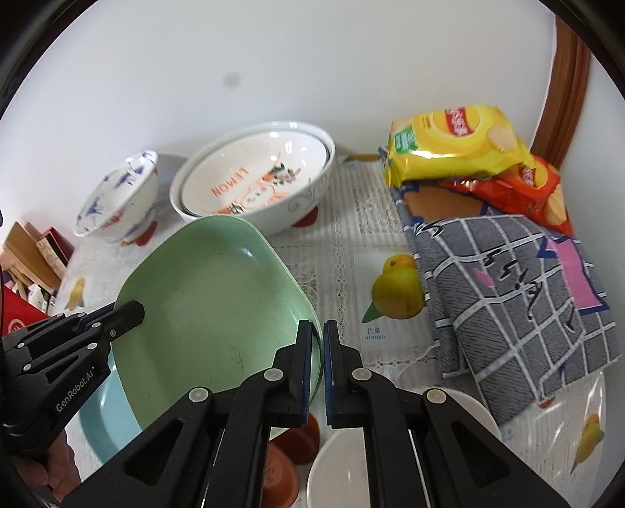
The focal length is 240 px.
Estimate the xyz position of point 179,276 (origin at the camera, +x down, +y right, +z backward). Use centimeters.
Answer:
(0.7, -10.1, -15.5)

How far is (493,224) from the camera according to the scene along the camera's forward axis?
0.613ft

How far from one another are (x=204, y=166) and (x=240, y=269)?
209mm

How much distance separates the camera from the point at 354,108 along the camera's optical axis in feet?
0.96

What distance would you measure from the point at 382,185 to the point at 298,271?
16.3 cm

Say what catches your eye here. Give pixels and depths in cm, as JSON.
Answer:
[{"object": "grey checked cloth", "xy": [519, 289], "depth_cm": 16.2}, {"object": "white bowl", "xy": [344, 469], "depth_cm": 12.9}, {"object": "brown-red dish", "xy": [284, 469], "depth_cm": 13.1}]

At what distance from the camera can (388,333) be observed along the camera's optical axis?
19.3 cm

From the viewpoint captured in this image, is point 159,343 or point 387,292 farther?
point 387,292

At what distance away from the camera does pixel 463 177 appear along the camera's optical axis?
9.40 inches

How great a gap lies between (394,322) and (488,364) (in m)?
0.09

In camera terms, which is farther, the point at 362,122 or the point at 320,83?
the point at 362,122

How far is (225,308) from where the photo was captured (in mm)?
149

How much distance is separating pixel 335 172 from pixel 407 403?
0.31 metres

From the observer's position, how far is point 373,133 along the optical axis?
323 millimetres

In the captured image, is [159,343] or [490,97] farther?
[490,97]

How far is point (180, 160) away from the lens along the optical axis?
33.6 cm

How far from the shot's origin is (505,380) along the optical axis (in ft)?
0.34

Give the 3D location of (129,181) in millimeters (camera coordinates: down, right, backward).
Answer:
(-151, -334, -312)
